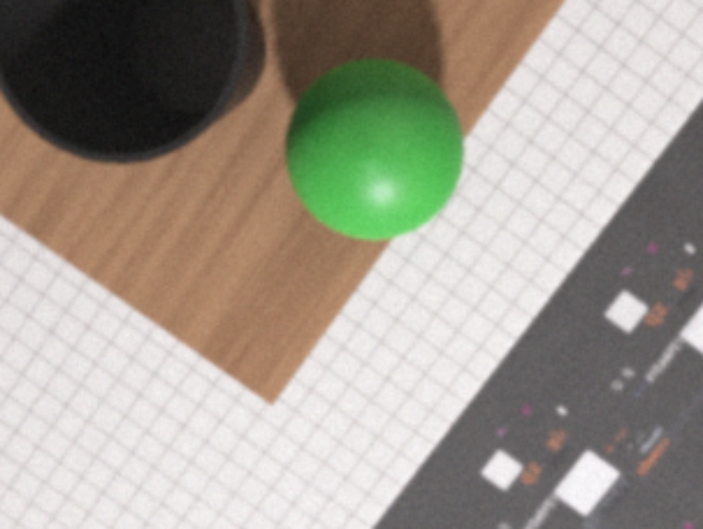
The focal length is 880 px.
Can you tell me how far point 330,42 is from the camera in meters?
0.353

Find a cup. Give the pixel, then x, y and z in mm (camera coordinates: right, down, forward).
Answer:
(119,29), at (-91, -93, 348)

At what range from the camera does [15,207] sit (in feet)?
1.247

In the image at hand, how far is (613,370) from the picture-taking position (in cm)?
111.2

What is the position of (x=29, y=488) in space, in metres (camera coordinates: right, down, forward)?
(-0.140, 0.097, 0.403)

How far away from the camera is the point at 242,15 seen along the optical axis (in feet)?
0.875

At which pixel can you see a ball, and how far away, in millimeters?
(374,149), 293 millimeters

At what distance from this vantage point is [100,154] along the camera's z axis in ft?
0.917

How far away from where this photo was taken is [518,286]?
14.33 inches

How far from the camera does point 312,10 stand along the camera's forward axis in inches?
13.85

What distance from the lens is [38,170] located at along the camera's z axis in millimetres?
376
